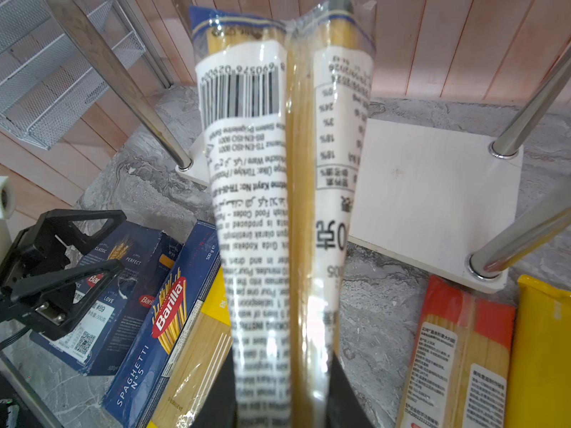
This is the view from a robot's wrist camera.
**distance camera pixel [188, 334]
a: 2.29 metres
b: 0.34 metres
c: 0.64 metres
d: 1.21 metres**
b

**Need to know the nearer one: pixel [213, 104] or pixel [488, 46].
a: pixel [213, 104]
b: pixel [488, 46]**
a

**Tell me if pixel [103, 115] is beyond 0.3 metres from the camera.
a: Yes
b: No**
a

**Is it the case that pixel [443, 107] is closer to the camera than pixel [251, 103]?
a: No
b: Yes**
a

